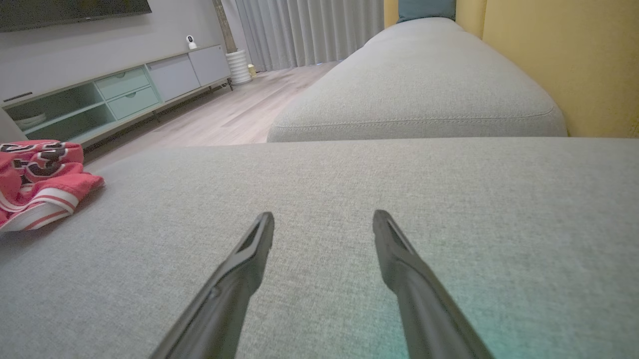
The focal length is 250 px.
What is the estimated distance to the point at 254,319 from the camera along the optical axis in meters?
0.121

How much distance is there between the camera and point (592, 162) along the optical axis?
177 millimetres

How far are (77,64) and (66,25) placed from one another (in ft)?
0.892

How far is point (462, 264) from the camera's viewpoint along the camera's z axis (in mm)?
123

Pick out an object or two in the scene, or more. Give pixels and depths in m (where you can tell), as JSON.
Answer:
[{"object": "yellow wall", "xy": [563, 59], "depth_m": 0.418}, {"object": "garment", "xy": [35, 180]}, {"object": "low cabinet", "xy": [115, 95], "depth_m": 1.781}]

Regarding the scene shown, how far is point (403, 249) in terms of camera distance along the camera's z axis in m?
0.084

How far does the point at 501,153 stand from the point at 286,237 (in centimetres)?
19.7

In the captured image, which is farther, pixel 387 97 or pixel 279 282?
pixel 387 97

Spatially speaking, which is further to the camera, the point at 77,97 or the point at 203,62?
the point at 203,62

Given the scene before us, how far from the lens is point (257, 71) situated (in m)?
3.713

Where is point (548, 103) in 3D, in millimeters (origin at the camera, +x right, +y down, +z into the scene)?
(369, -154, 381)

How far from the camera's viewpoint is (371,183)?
0.653 ft

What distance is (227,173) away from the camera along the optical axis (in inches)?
10.60

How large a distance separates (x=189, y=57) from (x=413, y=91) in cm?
263.1

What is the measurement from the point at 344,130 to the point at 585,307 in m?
0.415

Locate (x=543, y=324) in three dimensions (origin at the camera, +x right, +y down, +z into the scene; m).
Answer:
(0.090, 0.050, 0.095)

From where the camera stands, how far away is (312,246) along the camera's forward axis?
153 millimetres

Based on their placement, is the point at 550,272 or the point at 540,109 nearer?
the point at 550,272
